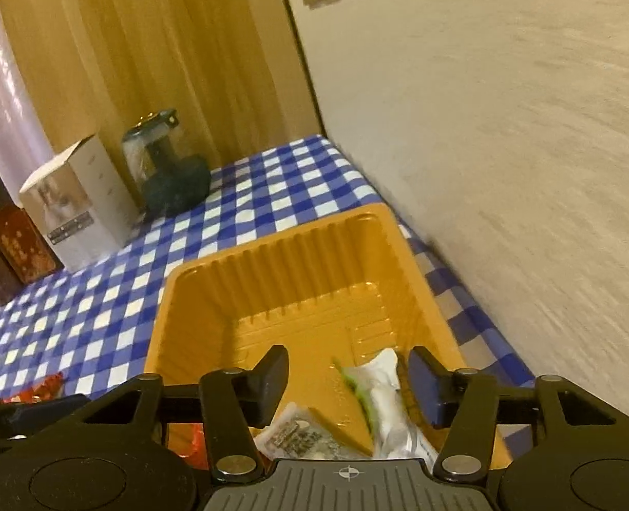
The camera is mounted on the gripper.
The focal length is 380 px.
Seen from the camera, the surface at <337, 239> lies at a depth of 34 cm.
Seen from the camera, the surface at <436, 130> lies at a depth of 26 cm.
Seen from the camera, the surface at <505, 360> lies at a depth of 25 cm.
Seen from the camera, the surface at <180, 113> lies at a depth of 63 cm.
Seen from the camera, the surface at <114, 183> lies at a depth of 62 cm.
